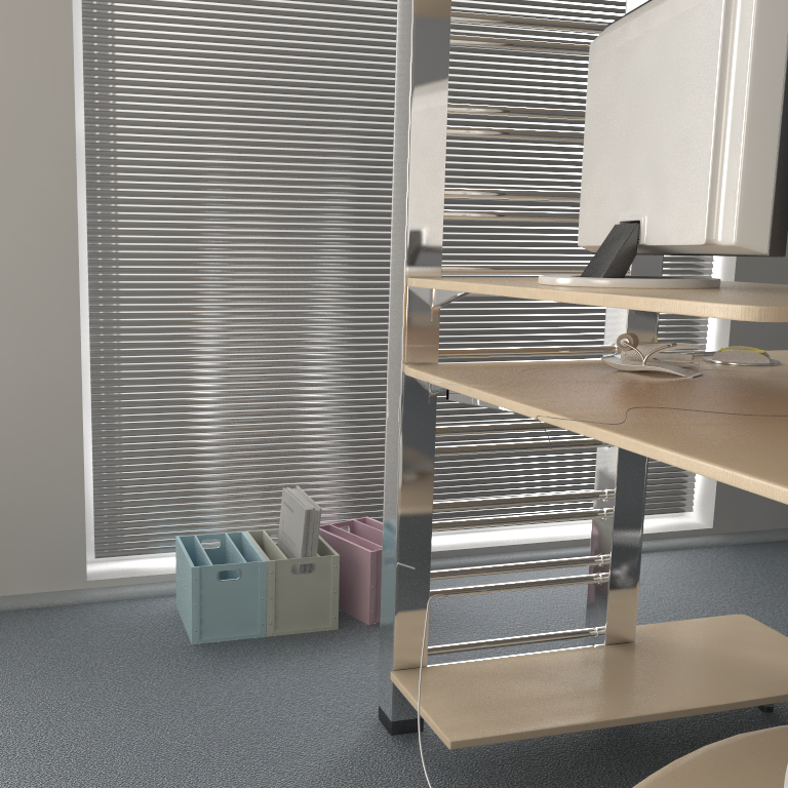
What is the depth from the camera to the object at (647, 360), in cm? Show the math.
Opposite edges: (602, 359), (701, 374)
True size across the view ≈ 17.5 cm
Apparent size = √((701 - 602)² + (374 - 359)²) = 100 px
Focal length ≈ 910 px
Depth = focal length · true size / apparent size = 910 · 17.5 / 100 = 159.2 cm
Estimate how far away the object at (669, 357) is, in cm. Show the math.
Opposite edges: (616, 355), (698, 361)
True size across the view ≈ 15.0 cm
Apparent size = √((698 - 616)² + (361 - 355)²) = 82 px
Depth = focal length · true size / apparent size = 910 · 15.0 / 82 = 166.5 cm
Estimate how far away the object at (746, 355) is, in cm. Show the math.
Opposite edges: (704, 358), (779, 361)
True size across the view ≈ 14.3 cm
Apparent size = √((779 - 704)² + (361 - 358)²) = 75 px
Depth = focal length · true size / apparent size = 910 · 14.3 / 75 = 173.5 cm
